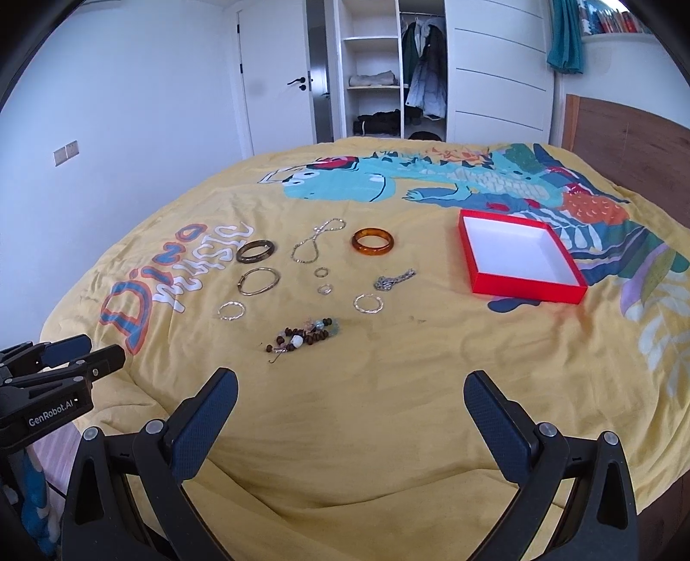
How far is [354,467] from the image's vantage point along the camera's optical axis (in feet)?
0.65

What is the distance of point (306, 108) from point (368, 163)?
4.232 feet

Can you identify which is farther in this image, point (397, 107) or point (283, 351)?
point (397, 107)

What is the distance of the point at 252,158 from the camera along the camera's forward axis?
1.20 meters

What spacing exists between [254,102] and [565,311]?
103.20 inches

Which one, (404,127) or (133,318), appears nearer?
(133,318)

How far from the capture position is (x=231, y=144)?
204.4 centimetres

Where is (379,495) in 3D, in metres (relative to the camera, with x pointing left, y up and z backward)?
(-0.024, -0.170, -0.178)

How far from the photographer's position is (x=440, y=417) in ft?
0.75

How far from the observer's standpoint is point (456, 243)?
1.485 feet

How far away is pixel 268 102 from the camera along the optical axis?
69.22 inches

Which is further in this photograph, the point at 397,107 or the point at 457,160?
the point at 397,107

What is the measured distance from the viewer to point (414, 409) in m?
0.24

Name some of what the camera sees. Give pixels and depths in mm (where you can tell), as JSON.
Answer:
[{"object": "wardrobe", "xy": [375, 73]}, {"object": "wooden headboard", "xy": [625, 133]}, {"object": "red box", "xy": [517, 258], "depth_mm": 414}, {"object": "white door", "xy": [276, 77], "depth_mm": 1560}, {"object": "beaded bracelet", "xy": [308, 334]}]

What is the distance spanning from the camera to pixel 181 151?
149.9 cm

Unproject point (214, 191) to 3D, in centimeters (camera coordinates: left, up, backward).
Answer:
(48.8, 36.7, -81.3)

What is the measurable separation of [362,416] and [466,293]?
22.8 cm

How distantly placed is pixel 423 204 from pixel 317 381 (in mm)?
482
